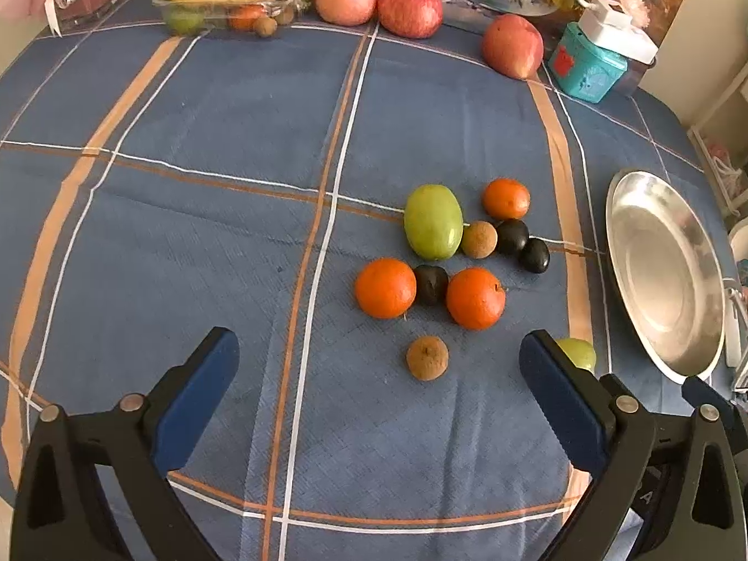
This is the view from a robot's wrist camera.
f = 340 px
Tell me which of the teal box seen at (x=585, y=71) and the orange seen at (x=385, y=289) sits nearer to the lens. Of the teal box seen at (x=585, y=71) and the orange seen at (x=385, y=289), the one in front from the camera's view is the orange.
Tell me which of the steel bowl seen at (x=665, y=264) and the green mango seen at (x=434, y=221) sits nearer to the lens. Of the steel bowl seen at (x=665, y=264) and the green mango seen at (x=434, y=221), the one in front from the camera's view is the green mango.
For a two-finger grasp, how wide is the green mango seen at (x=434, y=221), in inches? The width of the green mango seen at (x=434, y=221) is 1.5 inches.
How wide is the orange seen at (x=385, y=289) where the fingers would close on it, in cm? The width across the orange seen at (x=385, y=289) works out to 3.6 centimetres.
